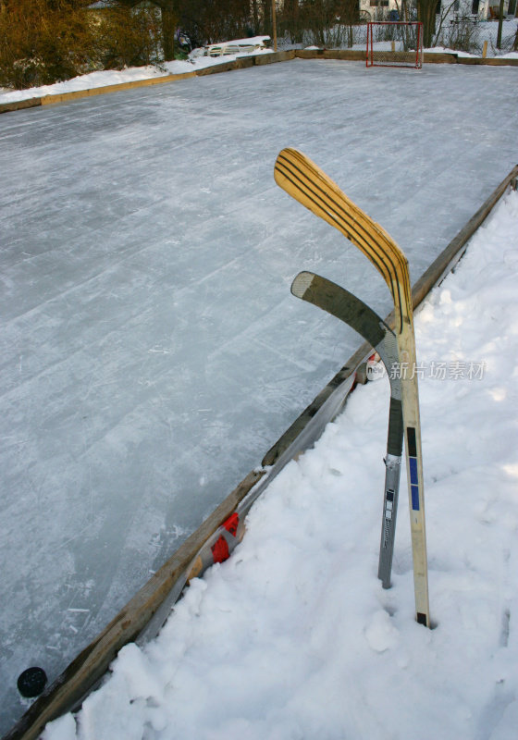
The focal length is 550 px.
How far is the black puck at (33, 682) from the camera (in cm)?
166.9
